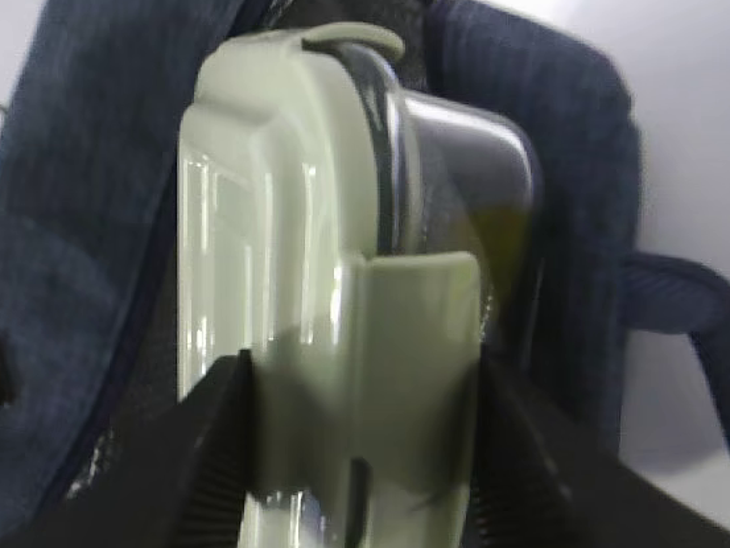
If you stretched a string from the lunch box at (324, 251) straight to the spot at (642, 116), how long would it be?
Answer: I get 23.4 centimetres.
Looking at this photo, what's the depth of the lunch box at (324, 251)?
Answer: The lunch box at (324, 251) sits about 9.8 centimetres away.
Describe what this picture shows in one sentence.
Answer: A gripper with dark fingers reaches around a clear food container with a pale green clip-on lid, which sits on its side in an open blue fabric bag.
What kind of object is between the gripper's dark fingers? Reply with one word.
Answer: Container
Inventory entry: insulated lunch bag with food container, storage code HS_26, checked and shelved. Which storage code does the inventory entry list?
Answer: Storage code HS_26
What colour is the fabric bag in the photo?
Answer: The fabric bag is dark blue.
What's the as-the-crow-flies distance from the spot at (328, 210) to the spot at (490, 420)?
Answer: ~4.0 centimetres
